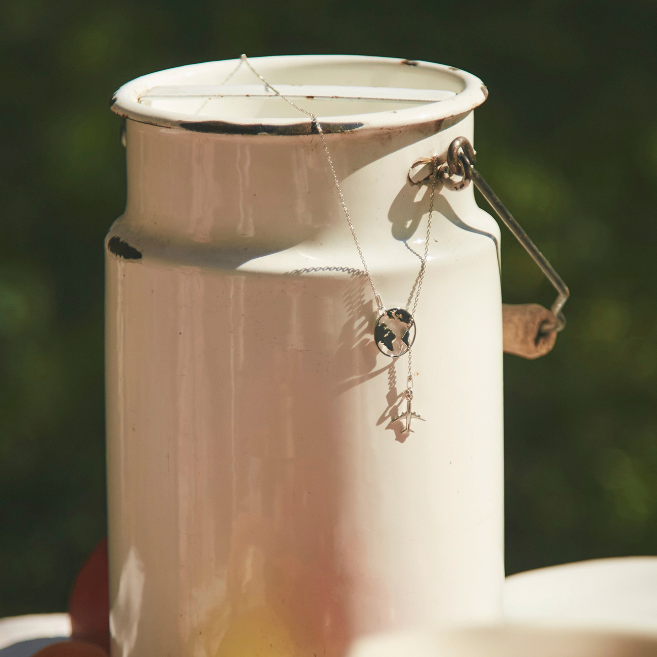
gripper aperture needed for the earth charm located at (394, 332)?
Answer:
1.5cm
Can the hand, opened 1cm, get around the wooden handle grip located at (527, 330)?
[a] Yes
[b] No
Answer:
b
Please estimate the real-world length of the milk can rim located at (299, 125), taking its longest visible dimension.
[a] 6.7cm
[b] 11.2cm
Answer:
b
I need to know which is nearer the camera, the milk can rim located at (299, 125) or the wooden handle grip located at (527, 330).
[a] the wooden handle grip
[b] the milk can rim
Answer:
b
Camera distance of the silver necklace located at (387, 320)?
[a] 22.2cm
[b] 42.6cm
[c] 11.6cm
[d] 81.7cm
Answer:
b
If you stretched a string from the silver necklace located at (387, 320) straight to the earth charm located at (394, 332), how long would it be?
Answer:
0.5cm
